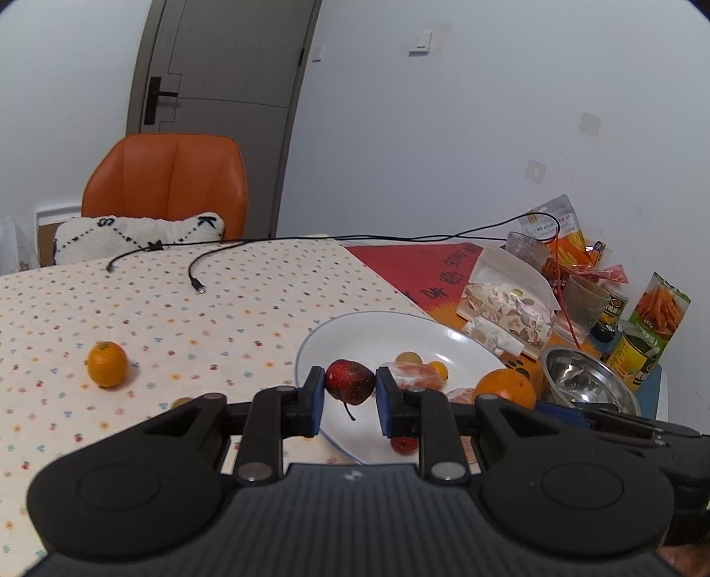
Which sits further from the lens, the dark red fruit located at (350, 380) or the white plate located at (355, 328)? the white plate
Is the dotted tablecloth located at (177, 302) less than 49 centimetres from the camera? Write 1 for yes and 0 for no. 1
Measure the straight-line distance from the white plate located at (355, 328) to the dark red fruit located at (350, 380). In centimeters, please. 18.3 centimetres
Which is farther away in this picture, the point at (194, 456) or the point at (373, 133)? the point at (373, 133)
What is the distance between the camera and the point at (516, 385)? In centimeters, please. 18.2 centimetres
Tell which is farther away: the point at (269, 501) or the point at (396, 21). the point at (396, 21)
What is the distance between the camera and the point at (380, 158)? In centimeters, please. 116.9 centimetres
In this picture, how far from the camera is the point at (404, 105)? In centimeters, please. 102.6 centimetres
